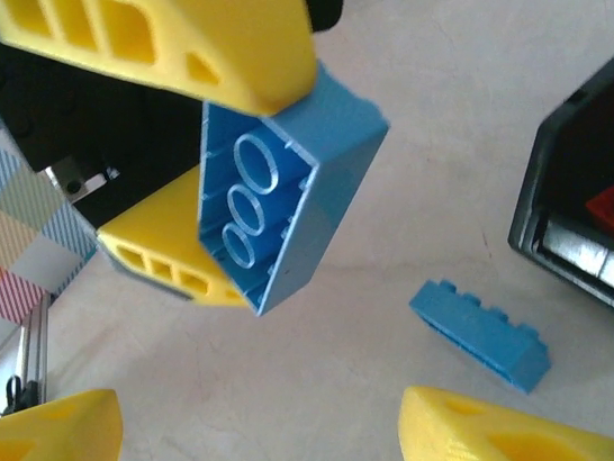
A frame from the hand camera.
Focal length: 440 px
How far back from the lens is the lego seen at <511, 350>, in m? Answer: 0.20 meters.
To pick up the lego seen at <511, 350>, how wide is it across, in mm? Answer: 26 millimeters.
